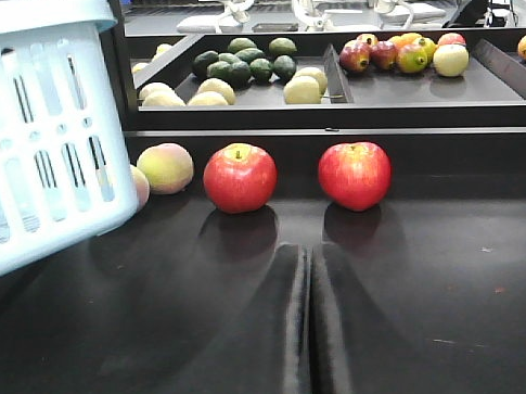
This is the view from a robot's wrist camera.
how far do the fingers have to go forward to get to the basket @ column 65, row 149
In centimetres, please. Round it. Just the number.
27
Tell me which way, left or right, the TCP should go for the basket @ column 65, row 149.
left
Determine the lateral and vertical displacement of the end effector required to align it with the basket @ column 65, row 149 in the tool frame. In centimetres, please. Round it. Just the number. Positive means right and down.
-17, 7
